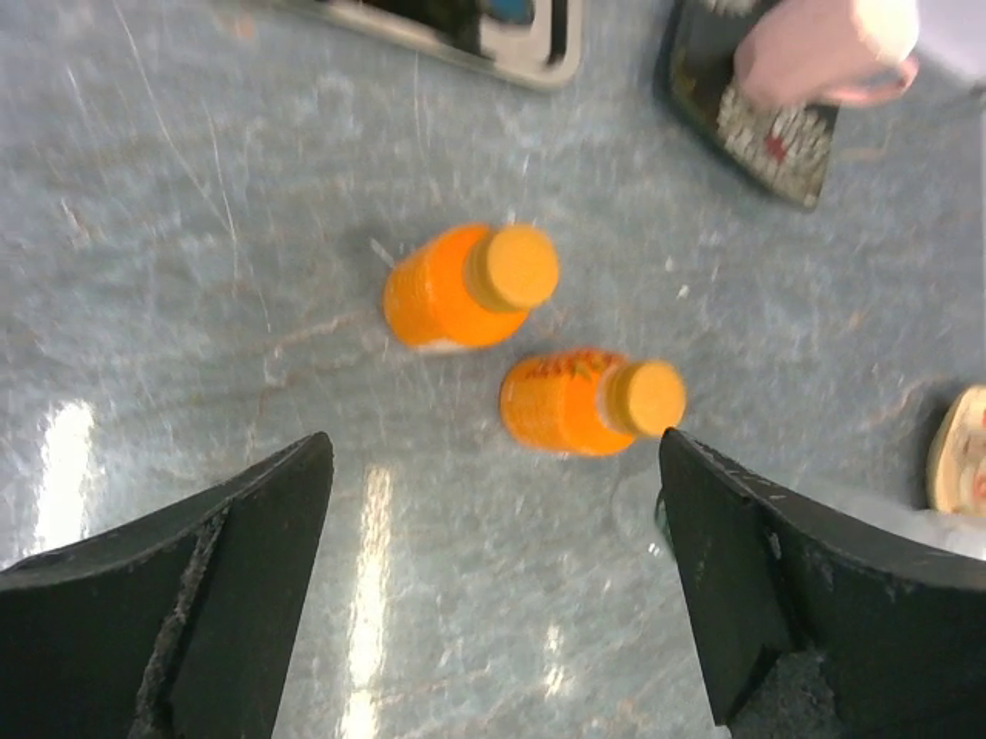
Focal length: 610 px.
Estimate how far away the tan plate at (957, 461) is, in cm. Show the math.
Real size: about 11.7 cm
Edge pixels: (956, 402), (956, 511)
Size in the image = 511 - 402 = 109 px
Depth = focal length * real size / size in the image = 610 * 11.7 / 109 = 65.5 cm
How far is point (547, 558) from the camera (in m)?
0.405
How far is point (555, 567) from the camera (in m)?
0.407
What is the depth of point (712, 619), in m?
0.114
